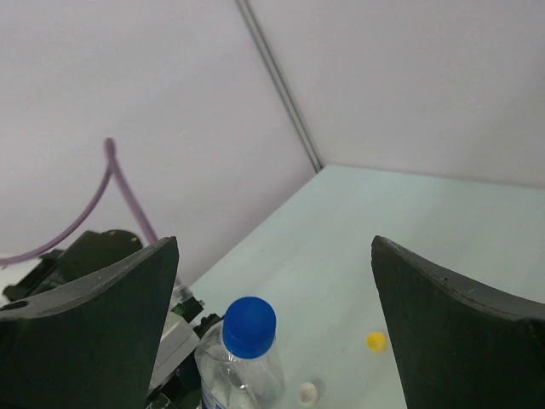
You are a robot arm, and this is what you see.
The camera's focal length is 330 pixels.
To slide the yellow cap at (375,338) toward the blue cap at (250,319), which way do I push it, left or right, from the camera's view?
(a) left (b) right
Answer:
a
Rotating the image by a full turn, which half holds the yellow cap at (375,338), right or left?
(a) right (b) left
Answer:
a
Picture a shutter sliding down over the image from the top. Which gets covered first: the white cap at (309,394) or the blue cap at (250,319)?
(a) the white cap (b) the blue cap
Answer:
b
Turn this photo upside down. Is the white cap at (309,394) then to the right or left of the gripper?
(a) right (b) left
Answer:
b
